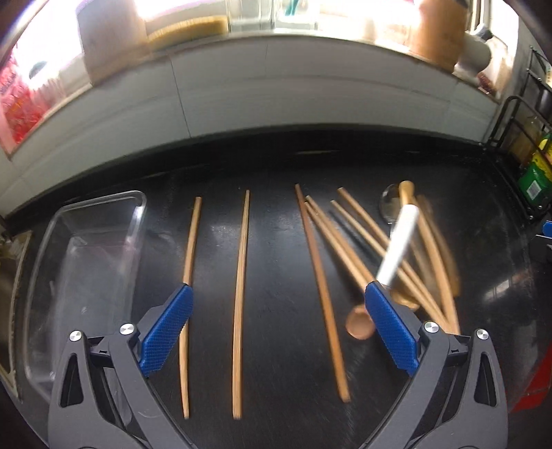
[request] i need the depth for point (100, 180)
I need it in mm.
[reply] 263 millimeters.
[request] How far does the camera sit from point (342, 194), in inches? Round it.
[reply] 10 inches from the camera.
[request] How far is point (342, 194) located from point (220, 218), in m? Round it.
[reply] Approximately 0.15 meters.
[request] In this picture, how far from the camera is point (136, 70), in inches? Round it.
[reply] 6 inches from the camera.
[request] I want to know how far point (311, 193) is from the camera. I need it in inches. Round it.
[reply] 10 inches or so.
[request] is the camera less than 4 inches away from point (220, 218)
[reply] no
